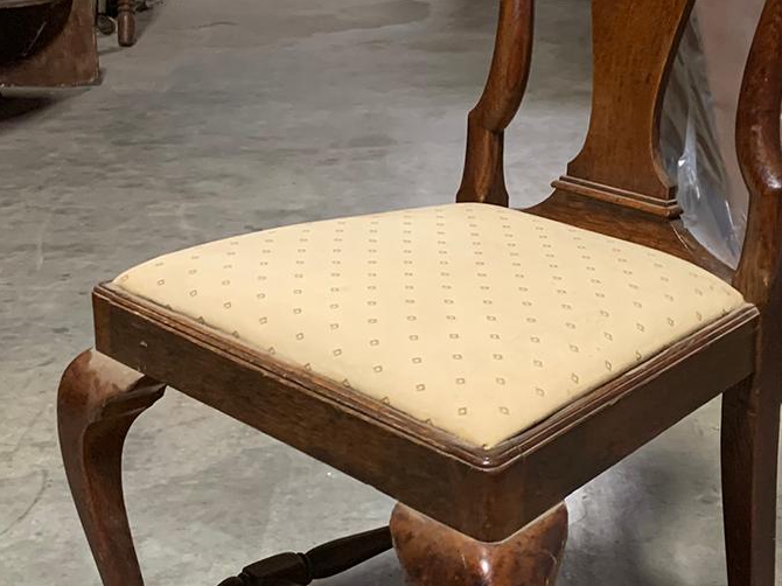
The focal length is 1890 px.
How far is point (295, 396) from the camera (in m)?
1.355
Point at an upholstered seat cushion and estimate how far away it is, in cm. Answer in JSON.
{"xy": [442, 306], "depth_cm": 137.8}
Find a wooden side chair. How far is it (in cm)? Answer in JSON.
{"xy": [517, 293], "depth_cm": 139.6}
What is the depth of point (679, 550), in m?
1.720
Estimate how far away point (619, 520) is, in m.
1.754
